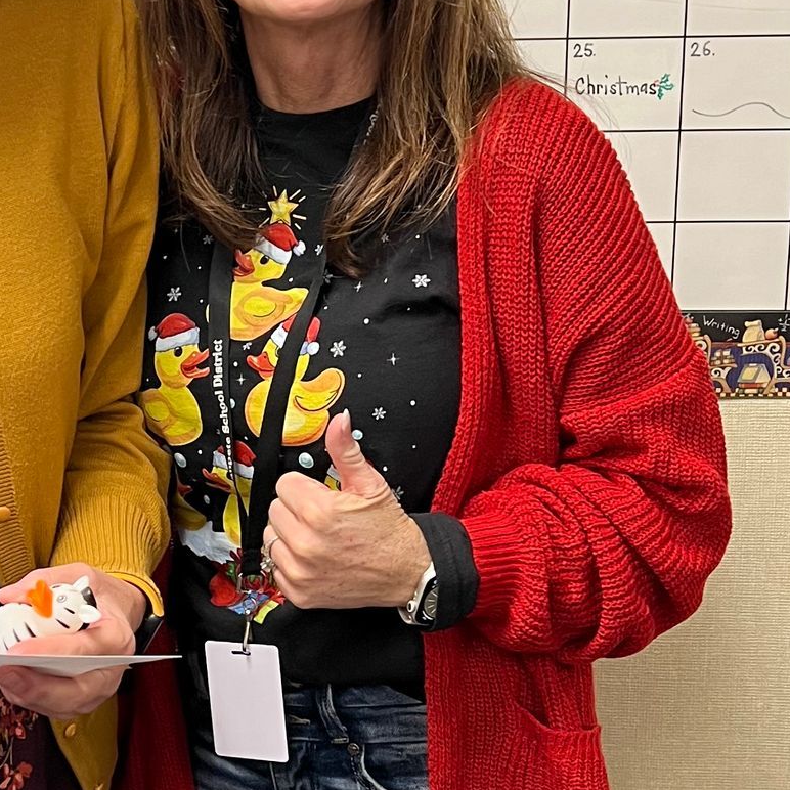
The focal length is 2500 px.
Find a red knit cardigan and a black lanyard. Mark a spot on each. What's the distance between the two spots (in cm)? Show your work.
Red knit cardigan: pixel (498, 684), depth ≈ 171.3 cm
Black lanyard: pixel (268, 417), depth ≈ 171.1 cm
Difference in the image plane ≈ 24.2 cm
Depth difference = 171.3 - 171.1 = 0.2 cm
Total distance = √(difference in the image plane² + depth difference²) = √(24.2² + 0.2²) = 24.2 cm
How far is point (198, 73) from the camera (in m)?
1.77
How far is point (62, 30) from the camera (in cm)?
169.8
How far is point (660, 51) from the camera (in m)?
1.98
